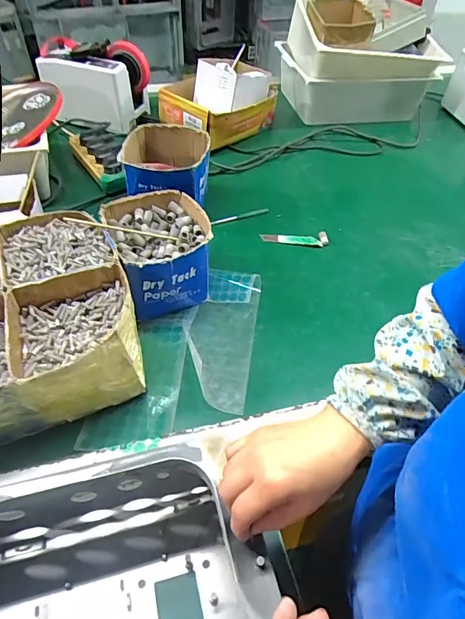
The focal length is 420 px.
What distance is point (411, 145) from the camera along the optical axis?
0.98 metres

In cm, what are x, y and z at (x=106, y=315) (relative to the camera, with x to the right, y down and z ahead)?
(-15.5, 0.8, 51.9)

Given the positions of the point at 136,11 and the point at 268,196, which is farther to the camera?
the point at 136,11

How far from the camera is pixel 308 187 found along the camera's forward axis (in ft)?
2.85

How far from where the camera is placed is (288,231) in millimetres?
765

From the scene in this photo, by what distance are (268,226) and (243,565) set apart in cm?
57.2

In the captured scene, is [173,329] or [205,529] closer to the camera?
[205,529]

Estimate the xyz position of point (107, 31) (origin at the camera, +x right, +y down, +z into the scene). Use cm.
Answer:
(-63.7, -142.5, 216.1)

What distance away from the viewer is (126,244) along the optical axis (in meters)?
0.61

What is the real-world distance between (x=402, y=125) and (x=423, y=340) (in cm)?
91.9

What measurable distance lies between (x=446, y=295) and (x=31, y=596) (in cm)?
46.2

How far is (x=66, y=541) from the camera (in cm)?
43.3

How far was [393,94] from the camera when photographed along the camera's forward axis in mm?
1006

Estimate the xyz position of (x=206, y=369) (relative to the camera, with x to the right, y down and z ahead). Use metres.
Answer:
(-0.035, 0.081, 0.569)

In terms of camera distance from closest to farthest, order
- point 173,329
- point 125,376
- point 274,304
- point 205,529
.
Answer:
point 205,529
point 125,376
point 173,329
point 274,304

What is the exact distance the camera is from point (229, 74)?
874 millimetres

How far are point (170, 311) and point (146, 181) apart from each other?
0.23 m

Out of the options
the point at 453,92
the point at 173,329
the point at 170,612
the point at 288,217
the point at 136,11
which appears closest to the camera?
the point at 170,612

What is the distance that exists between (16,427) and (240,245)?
0.44m

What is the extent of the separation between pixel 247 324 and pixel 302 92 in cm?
71.3

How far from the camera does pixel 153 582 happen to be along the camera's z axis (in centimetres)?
41.4

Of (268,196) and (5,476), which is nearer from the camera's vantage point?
(5,476)

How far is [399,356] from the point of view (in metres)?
0.34
